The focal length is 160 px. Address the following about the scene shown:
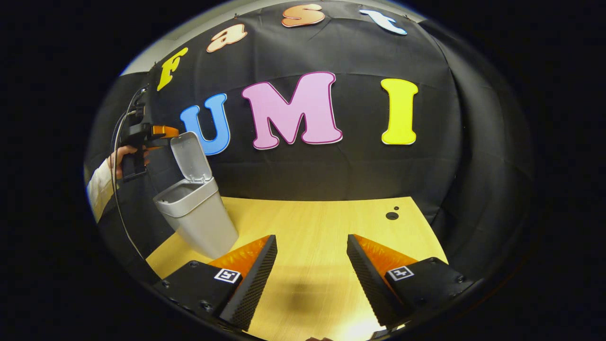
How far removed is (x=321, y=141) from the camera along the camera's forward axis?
1.746ft

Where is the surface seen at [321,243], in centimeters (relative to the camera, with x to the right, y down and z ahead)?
(5.8, 25.6, 44.8)

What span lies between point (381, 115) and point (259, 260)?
56.0 centimetres

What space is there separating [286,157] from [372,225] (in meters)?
0.45

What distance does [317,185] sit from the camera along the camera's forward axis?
0.65 meters

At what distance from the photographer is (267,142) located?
1.869 ft

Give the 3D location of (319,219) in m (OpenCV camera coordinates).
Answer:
(0.063, 0.200, 0.578)

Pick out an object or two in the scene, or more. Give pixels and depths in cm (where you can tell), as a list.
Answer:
- grey desktop garbage bin (196, 213): 34.0 cm
- cable (114, 189)
- wooden table (321, 223): 55.3 cm

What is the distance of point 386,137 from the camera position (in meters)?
0.48

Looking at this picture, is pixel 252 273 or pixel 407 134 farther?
pixel 407 134

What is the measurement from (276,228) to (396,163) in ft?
1.83

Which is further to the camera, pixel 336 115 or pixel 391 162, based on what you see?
pixel 391 162

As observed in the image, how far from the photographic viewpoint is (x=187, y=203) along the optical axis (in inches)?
12.36

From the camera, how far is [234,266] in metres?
0.08

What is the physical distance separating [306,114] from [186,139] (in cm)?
43.2

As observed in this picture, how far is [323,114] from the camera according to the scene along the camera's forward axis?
0.48 m

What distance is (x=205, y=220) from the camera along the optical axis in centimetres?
36.8

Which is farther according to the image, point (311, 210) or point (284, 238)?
point (311, 210)
